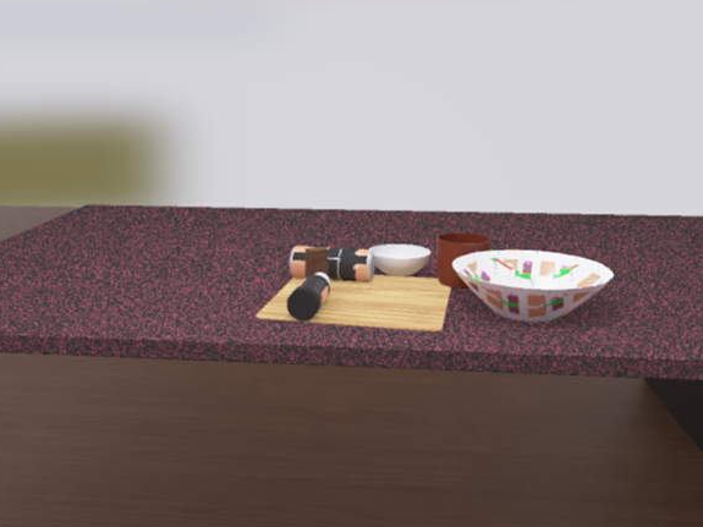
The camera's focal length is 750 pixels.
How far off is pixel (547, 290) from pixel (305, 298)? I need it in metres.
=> 0.319 meters.
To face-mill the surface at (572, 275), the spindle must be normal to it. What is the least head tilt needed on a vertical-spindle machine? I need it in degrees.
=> 47 deg.
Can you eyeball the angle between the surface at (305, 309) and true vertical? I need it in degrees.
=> 0 deg.
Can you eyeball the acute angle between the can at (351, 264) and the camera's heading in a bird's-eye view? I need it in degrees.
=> 79 deg.
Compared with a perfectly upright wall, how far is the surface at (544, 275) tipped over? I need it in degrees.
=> 44 deg.
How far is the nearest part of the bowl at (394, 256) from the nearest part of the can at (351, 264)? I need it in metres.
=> 0.008 meters.
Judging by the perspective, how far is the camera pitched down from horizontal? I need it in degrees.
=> 14 deg.
